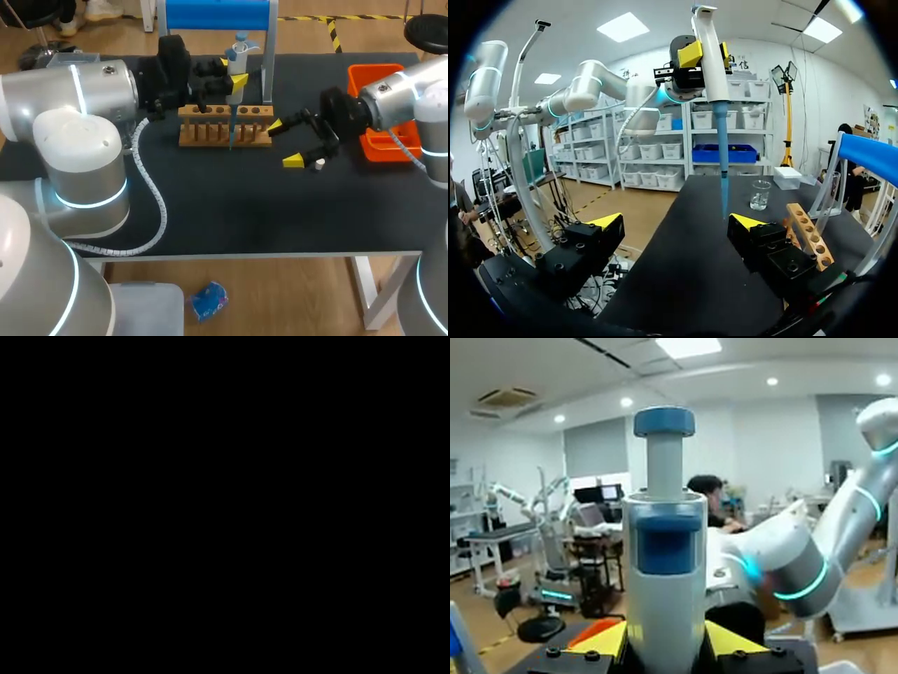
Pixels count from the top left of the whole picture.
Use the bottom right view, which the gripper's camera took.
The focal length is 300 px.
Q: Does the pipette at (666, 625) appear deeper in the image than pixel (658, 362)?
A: No
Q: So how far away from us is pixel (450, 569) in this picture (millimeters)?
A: 3476 mm
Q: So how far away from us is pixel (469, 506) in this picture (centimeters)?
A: 407.3 cm
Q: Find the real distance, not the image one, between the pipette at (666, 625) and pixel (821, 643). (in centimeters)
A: 213.6 cm
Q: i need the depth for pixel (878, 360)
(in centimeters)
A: 282.5 cm
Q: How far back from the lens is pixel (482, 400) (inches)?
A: 134.4 in
